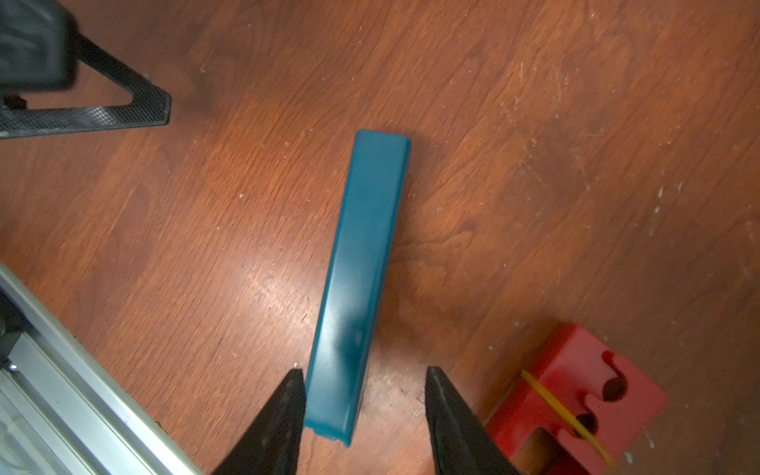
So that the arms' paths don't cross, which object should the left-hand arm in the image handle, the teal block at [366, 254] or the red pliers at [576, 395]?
the teal block
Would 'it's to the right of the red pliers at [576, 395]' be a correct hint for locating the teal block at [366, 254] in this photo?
no
